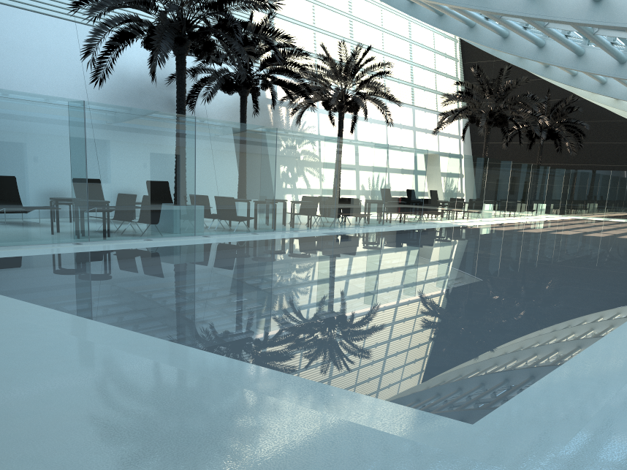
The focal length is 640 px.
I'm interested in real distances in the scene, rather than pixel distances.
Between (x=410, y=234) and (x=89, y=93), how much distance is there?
10656mm

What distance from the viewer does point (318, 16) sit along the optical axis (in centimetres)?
3087

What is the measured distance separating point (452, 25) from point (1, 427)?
16482 mm

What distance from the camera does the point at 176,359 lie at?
4839mm

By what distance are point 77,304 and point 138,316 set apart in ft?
2.96

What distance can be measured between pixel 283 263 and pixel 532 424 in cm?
756

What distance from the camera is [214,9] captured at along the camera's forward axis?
48.3 feet

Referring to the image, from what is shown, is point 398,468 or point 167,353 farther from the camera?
point 167,353

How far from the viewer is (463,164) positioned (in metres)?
26.5

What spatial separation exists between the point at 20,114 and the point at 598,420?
1072 centimetres

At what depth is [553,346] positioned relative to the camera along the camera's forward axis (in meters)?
5.99

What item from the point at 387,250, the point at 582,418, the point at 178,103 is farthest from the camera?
the point at 178,103

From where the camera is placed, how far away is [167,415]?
3597 millimetres

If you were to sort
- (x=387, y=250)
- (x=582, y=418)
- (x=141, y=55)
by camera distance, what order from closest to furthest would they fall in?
1. (x=582, y=418)
2. (x=387, y=250)
3. (x=141, y=55)

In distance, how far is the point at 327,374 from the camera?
4716 millimetres

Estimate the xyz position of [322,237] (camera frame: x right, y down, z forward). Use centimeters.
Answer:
(23, 9, 1661)

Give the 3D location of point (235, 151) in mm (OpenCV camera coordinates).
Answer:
(-1882, -1969, 15846)

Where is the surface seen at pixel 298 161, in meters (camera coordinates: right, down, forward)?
(-0.41, -1.94, 17.84)

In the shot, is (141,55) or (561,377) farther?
(141,55)

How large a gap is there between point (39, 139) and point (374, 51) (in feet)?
83.5

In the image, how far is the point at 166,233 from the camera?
14239 mm

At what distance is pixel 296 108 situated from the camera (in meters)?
25.8

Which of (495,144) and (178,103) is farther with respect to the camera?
(495,144)
